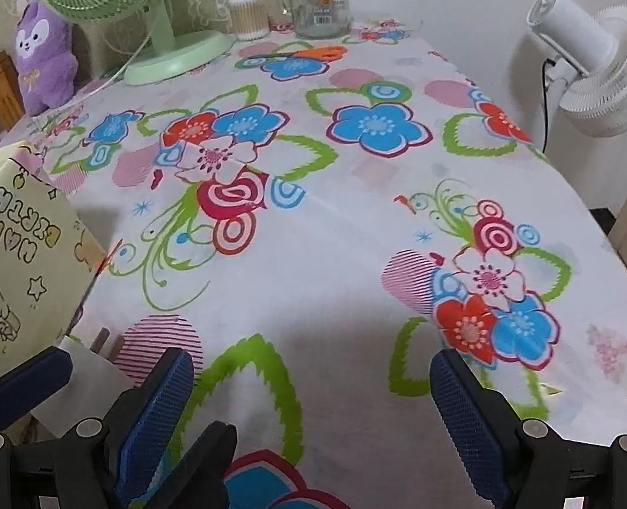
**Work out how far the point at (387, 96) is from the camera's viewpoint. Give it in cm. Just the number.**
30.8

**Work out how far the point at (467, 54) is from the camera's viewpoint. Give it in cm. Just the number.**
59.9

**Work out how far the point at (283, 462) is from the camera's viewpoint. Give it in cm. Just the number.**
12.8

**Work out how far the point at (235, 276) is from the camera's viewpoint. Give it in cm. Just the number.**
19.2

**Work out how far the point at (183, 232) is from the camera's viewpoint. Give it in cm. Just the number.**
22.0

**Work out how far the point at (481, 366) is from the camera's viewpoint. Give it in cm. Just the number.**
14.3

